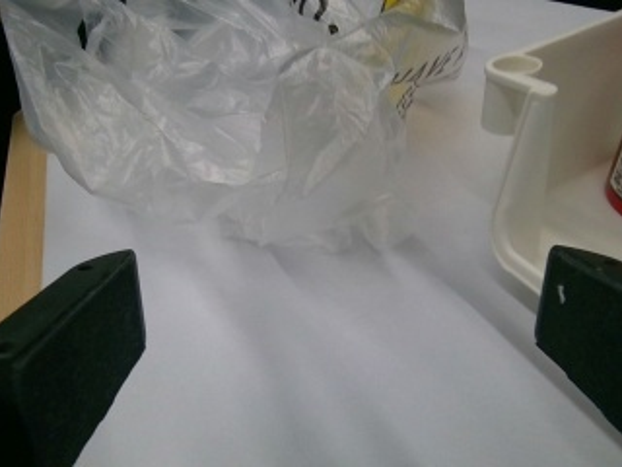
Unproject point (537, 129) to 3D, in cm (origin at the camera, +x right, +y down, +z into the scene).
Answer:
(7.6, -3.5, 14.3)

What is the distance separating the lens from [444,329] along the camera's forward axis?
6.83 inches

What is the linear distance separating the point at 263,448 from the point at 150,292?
10.1 centimetres

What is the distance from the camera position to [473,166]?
25.1cm

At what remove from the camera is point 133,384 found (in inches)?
6.83

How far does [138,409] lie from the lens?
0.539ft

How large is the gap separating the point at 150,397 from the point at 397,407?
0.097 metres

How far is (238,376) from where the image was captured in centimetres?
17.0

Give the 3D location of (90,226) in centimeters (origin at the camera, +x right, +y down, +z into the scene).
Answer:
(-13.7, -0.4, 25.8)

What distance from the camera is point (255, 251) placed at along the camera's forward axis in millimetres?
222

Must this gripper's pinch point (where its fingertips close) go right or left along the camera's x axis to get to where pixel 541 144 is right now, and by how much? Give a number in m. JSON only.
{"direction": "right", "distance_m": 0.073}

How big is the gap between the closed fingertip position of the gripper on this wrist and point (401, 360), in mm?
75

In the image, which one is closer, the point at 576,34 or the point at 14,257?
the point at 576,34

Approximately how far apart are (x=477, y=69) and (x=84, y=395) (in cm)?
36.4

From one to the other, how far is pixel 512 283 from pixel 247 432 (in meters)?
0.127

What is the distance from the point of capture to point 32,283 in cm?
22.6

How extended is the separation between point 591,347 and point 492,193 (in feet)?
0.536

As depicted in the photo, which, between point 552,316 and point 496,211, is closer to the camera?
point 552,316

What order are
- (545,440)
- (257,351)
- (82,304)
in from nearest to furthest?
(82,304)
(545,440)
(257,351)

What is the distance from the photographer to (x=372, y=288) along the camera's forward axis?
194 millimetres

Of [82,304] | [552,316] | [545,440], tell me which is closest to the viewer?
[82,304]

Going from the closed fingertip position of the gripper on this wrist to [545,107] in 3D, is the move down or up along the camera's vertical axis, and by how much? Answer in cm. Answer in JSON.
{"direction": "up", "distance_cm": 4.7}

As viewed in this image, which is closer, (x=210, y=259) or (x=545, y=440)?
(x=545, y=440)

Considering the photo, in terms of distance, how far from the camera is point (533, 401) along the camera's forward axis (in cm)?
14.8

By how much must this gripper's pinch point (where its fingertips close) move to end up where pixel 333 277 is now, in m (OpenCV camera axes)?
(0.004, 0.014, 0.090)

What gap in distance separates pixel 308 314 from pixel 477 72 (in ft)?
0.854

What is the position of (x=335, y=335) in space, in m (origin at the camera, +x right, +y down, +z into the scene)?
(0.010, 0.043, 0.178)
